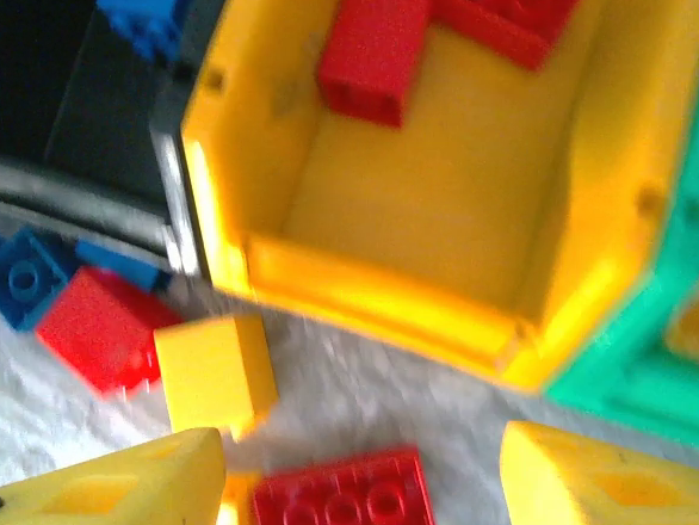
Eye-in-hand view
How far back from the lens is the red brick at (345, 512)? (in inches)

~6.6 in

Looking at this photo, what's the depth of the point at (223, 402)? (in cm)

~16.7 cm

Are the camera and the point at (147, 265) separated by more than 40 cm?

No

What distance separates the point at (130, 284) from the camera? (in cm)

~19.3 cm

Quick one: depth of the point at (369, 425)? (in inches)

~7.5 in

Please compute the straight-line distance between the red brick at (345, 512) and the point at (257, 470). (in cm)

~4.6 cm

